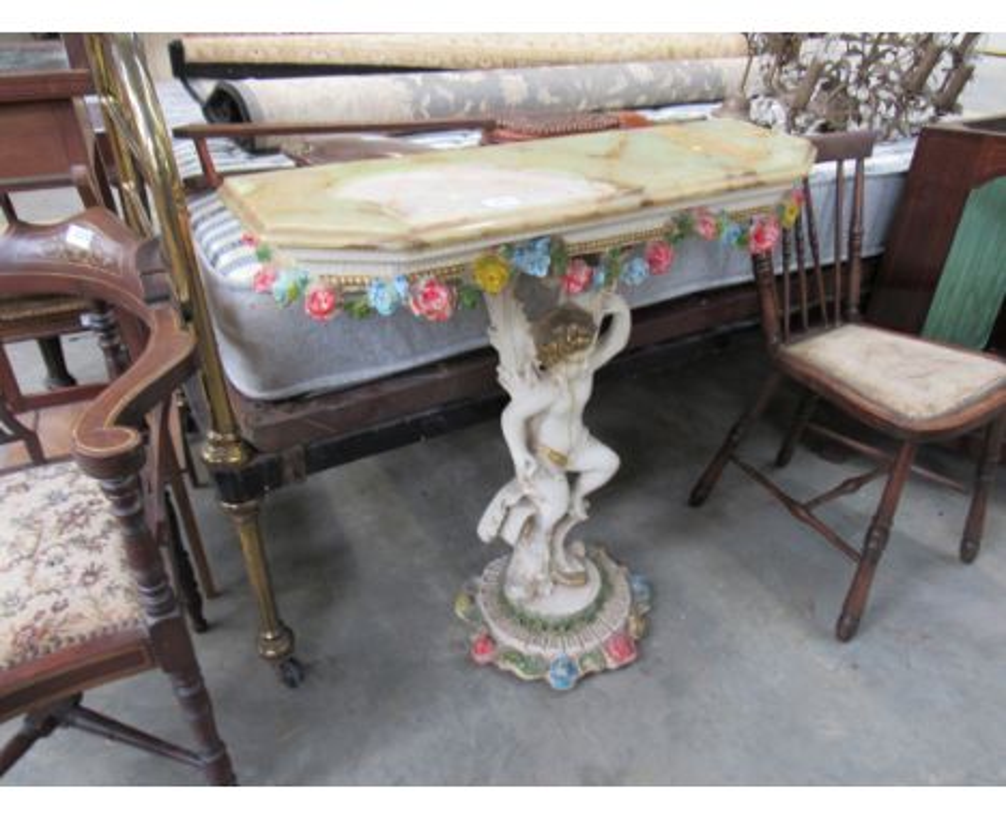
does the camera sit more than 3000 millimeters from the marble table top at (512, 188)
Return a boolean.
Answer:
false
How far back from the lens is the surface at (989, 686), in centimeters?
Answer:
Approximately 195.2 centimeters.
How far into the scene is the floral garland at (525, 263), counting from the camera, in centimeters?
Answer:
Somewhere near 138.2 centimeters.
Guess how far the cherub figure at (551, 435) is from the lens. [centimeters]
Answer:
That's 175.9 centimeters.
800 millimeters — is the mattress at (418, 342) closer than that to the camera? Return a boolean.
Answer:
false
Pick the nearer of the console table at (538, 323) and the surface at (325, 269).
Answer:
The surface at (325, 269), by the look of it.
